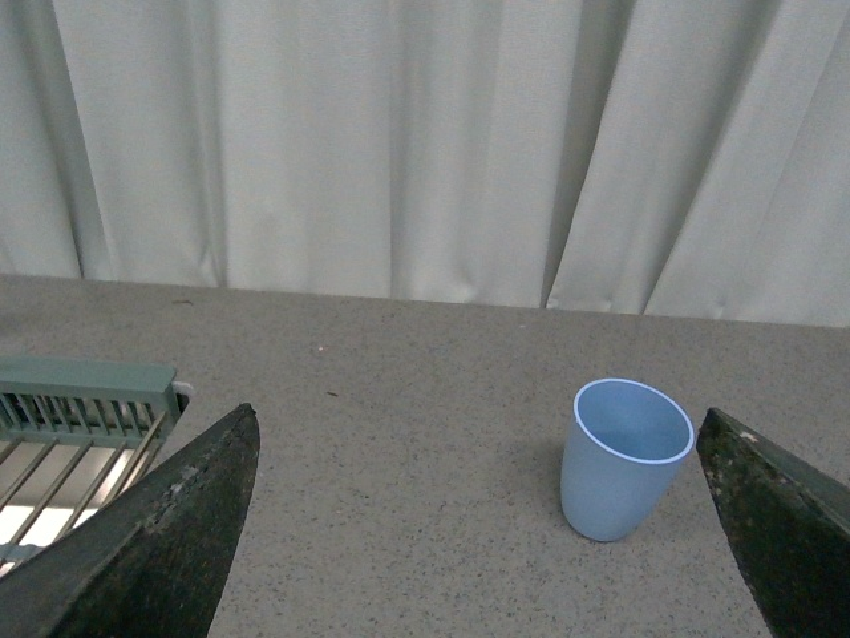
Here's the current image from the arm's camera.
In the end effector frame, the vertical misalignment between the approach axis and the cup is 21 cm down.
The gripper's remaining advance to be level with the cup is 23 cm.
Laterally, the cup lies away from the gripper tips by 15 cm to the right.
